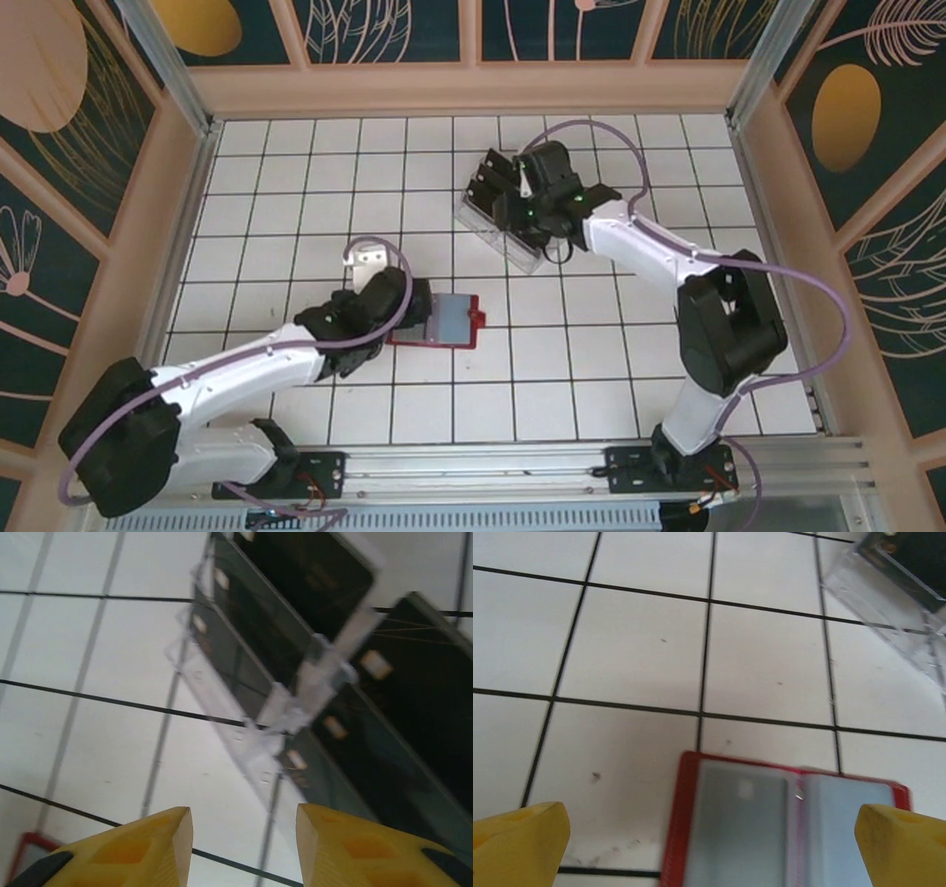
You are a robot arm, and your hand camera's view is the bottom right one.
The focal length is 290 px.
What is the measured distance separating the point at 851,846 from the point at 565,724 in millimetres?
198

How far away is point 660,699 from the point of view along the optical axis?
8.02 inches

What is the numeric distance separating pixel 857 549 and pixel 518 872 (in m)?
0.304

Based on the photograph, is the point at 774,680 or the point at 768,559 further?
the point at 768,559

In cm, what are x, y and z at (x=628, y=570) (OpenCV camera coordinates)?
(-6.6, -11.6, 24.0)

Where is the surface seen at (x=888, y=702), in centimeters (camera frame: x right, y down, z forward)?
(14.1, -0.7, 22.8)

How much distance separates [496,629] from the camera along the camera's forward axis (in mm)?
206

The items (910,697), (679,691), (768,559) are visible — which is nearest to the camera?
(679,691)

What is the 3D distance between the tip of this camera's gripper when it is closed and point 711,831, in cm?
9.0

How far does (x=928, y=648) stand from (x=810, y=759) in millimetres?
158

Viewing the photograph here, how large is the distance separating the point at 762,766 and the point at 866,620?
0.166m

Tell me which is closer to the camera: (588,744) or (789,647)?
(588,744)

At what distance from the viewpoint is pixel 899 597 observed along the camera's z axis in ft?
0.830

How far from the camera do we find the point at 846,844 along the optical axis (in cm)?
18.2

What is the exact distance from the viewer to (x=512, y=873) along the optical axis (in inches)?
2.76

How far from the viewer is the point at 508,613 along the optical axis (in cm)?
21.2

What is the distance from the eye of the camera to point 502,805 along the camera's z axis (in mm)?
168

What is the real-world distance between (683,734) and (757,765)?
0.054 m

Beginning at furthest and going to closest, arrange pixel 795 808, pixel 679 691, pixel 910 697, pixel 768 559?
pixel 768 559
pixel 910 697
pixel 679 691
pixel 795 808

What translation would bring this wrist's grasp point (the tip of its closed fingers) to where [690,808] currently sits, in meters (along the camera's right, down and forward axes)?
(-0.012, 0.026, 0.085)

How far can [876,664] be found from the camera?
0.239 meters

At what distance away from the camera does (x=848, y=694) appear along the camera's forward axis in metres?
0.225

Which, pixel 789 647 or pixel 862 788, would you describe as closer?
pixel 862 788

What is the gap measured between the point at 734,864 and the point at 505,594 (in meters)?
0.249

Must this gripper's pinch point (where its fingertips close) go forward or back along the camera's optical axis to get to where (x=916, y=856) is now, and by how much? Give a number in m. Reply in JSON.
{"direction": "back", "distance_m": 0.026}

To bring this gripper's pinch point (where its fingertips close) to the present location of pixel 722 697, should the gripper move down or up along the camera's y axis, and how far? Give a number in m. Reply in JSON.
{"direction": "up", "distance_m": 0.044}

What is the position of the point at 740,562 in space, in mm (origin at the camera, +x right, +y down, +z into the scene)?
(29, -133, 260)
